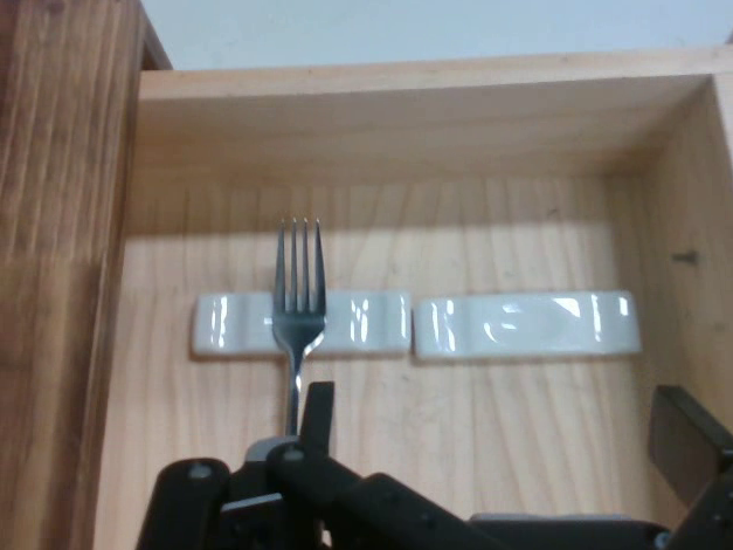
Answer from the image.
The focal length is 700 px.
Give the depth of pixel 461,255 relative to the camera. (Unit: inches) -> 15.6 in
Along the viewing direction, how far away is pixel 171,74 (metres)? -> 0.336 m
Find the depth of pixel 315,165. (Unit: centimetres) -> 39.2 cm
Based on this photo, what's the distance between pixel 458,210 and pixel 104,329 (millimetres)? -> 212 mm
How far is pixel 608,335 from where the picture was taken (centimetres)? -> 36.9 cm
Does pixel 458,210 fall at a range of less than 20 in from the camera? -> yes
